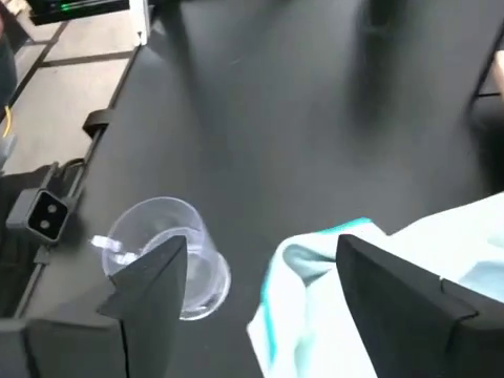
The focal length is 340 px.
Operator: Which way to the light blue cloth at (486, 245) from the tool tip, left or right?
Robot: right
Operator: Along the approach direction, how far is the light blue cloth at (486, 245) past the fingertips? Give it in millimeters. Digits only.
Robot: 98
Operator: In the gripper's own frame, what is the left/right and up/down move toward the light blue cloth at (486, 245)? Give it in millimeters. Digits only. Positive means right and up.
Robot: [158, -55]
